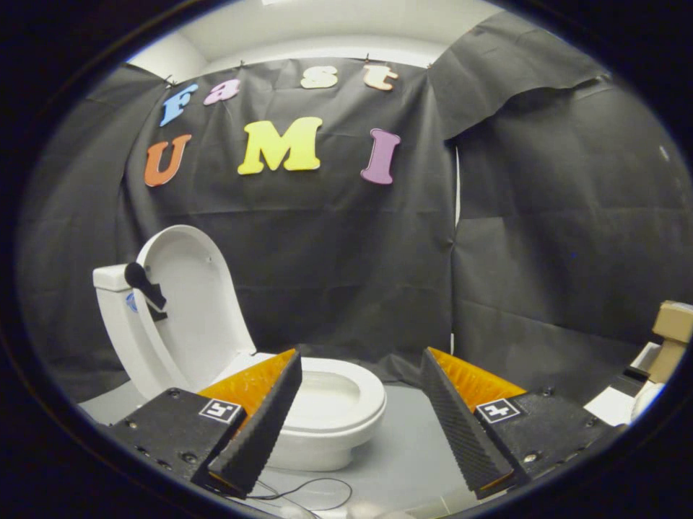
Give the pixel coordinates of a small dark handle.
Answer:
(146, 287)

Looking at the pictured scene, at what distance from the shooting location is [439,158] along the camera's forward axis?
935mm

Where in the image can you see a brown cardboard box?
[673,331]

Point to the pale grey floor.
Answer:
(402,447)

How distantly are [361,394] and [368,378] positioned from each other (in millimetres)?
70

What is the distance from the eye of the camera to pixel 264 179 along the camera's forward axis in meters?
0.980

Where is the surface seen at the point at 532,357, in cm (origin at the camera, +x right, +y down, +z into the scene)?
(60.8, 37.5, 51.3)

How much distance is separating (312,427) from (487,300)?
2.563 feet

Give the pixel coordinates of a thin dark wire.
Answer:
[298, 488]

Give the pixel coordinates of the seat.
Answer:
(348,396)

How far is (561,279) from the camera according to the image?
0.457 m

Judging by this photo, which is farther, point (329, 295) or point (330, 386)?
point (329, 295)

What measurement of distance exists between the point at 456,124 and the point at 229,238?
124.8 centimetres

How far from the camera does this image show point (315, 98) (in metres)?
0.908

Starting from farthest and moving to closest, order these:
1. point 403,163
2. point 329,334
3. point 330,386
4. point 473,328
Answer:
point 329,334, point 403,163, point 473,328, point 330,386

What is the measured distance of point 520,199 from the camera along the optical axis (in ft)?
1.962

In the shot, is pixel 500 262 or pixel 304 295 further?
pixel 304 295

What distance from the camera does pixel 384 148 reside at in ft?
3.228

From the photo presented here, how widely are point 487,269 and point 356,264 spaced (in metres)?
0.604

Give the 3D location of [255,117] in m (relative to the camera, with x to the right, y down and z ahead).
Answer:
(-0.489, -0.842, 0.909)

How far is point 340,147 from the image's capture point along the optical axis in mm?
976

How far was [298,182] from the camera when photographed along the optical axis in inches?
39.26

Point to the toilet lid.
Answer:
(189, 303)
